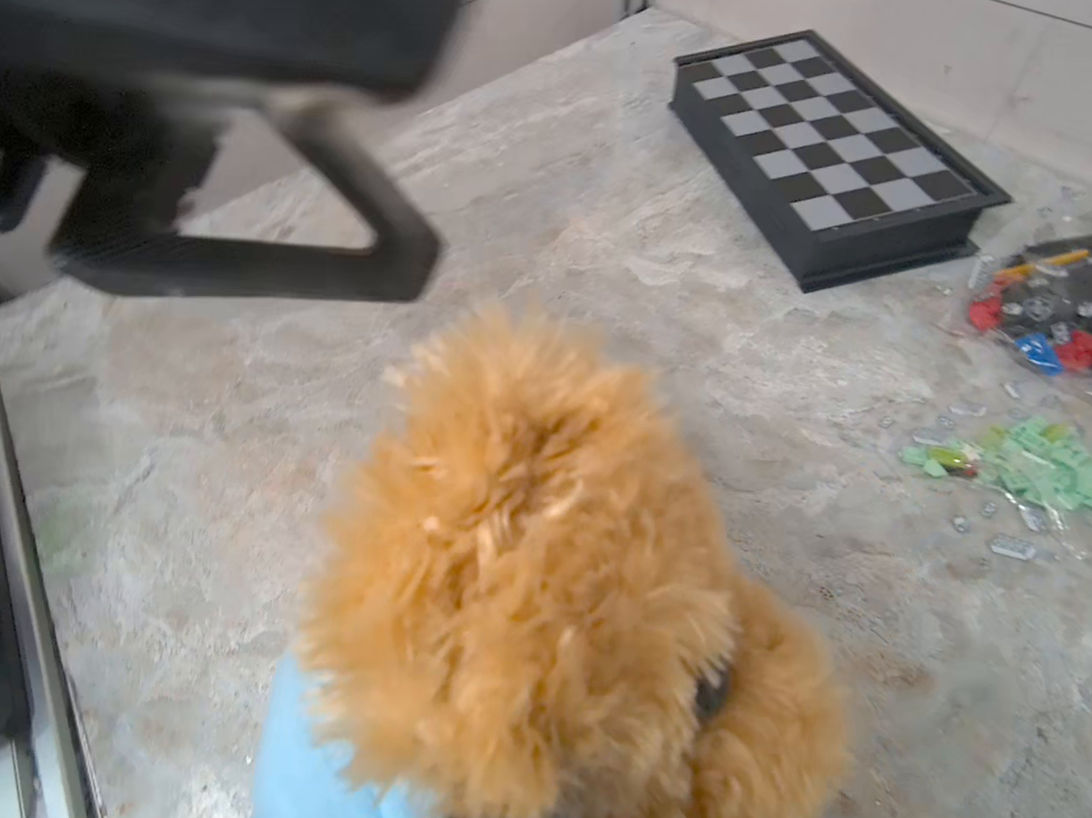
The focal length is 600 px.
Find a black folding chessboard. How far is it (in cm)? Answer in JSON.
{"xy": [862, 196], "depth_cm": 39.3}
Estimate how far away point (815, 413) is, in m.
0.35
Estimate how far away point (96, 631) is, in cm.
31.5
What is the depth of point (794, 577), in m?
0.29
